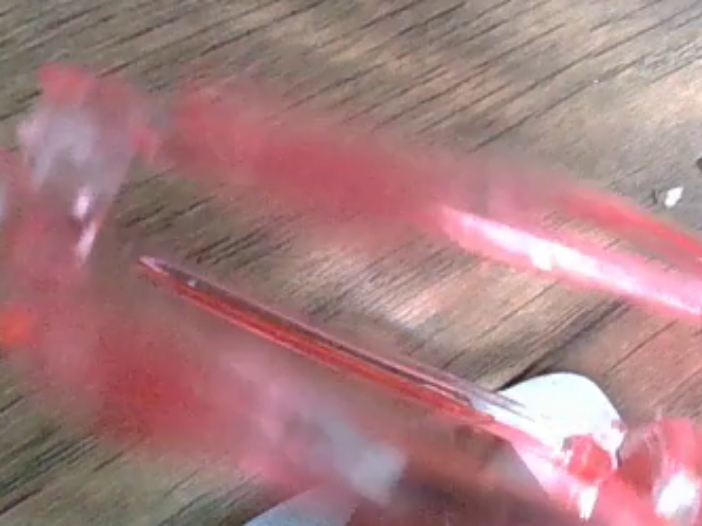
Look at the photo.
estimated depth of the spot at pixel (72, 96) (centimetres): 7.3
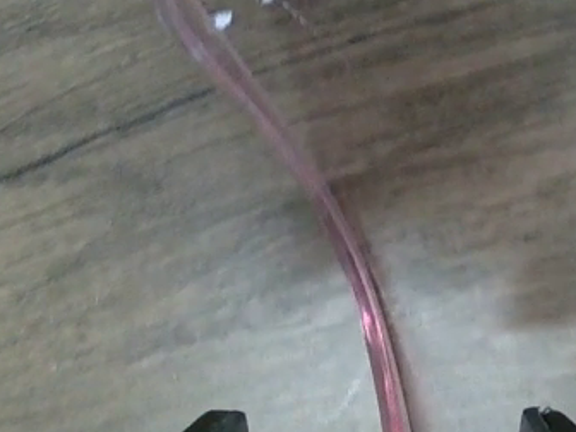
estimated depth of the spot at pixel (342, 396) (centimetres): 12.3
